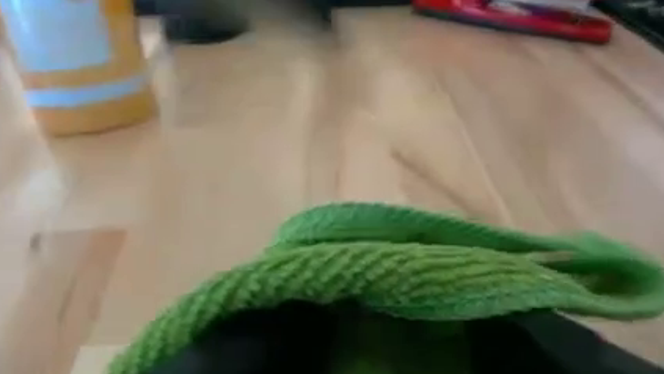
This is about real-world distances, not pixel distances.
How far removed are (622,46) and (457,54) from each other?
147 mm

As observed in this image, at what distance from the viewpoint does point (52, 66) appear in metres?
0.31

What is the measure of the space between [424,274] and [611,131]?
294mm

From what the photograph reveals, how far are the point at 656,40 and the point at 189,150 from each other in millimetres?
410

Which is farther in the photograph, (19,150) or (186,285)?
(19,150)

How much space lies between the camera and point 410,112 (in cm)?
35.3

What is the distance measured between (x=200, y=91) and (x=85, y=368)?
0.803 ft

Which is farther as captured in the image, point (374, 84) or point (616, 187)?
point (374, 84)

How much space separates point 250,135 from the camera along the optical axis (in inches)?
13.07

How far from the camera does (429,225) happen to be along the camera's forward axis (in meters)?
0.11

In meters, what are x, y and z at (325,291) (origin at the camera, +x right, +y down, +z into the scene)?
(-0.001, 0.017, 0.084)

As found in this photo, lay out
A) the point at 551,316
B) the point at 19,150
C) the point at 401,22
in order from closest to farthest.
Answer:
the point at 551,316 → the point at 19,150 → the point at 401,22

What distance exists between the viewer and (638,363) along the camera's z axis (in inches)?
2.56

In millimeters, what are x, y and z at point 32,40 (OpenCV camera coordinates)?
(-178, -87, 304)

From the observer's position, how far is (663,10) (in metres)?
0.54

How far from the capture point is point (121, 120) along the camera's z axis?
34.0cm

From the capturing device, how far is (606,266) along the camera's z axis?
116 mm

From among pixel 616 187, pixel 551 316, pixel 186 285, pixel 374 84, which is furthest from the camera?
pixel 374 84

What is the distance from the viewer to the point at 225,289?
0.269 ft

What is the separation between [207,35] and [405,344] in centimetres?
42.3

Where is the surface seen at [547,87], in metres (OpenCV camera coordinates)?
(0.161, -0.074, 0.380)

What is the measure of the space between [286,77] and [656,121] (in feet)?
0.87

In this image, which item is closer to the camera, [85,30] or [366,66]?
[85,30]
